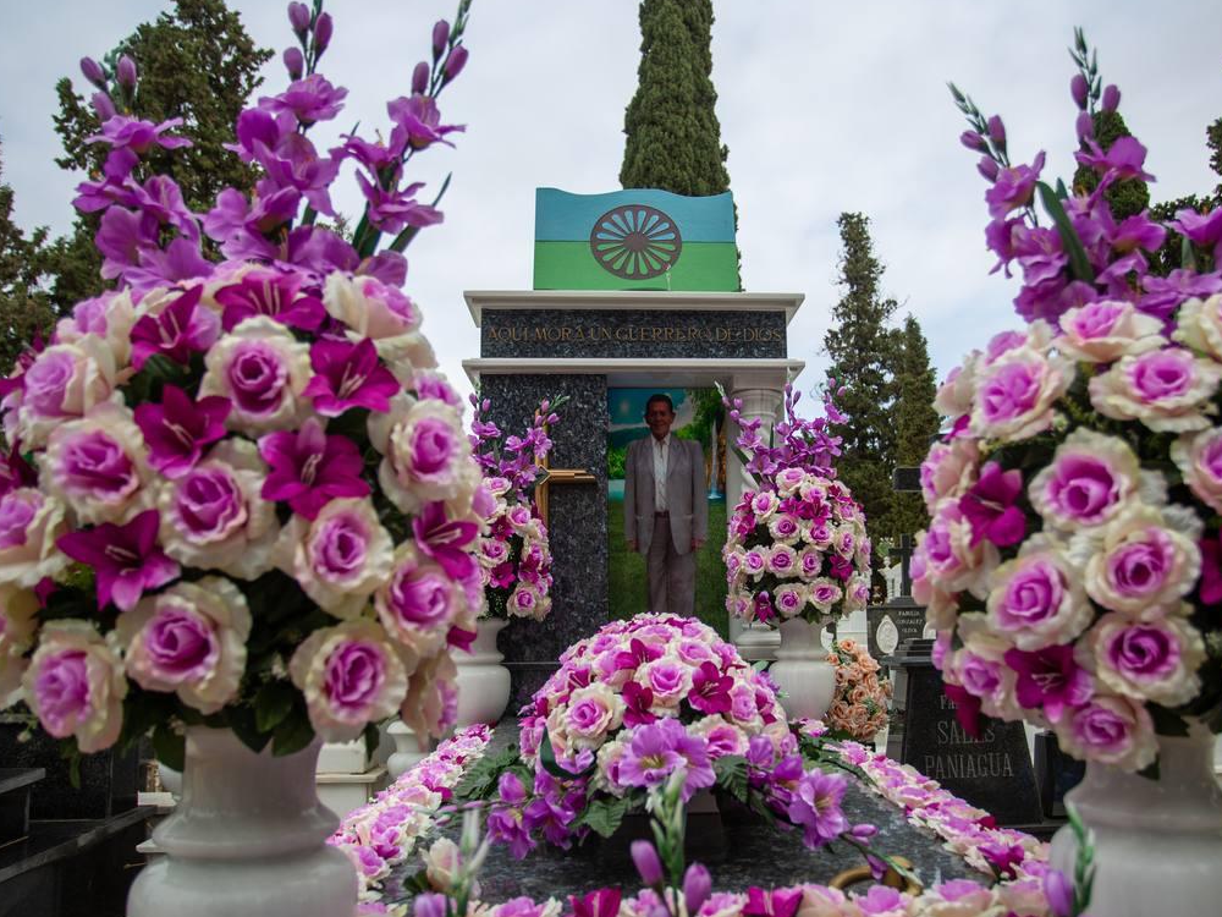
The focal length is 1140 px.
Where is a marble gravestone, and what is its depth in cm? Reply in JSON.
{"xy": [612, 352], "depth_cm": 409.6}
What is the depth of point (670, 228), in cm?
437.3
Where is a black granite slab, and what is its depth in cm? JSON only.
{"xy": [715, 847], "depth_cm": 191.5}
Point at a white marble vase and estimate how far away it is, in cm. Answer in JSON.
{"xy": [483, 677], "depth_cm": 346.8}
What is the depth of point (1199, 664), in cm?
124.3
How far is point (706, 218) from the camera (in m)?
4.405
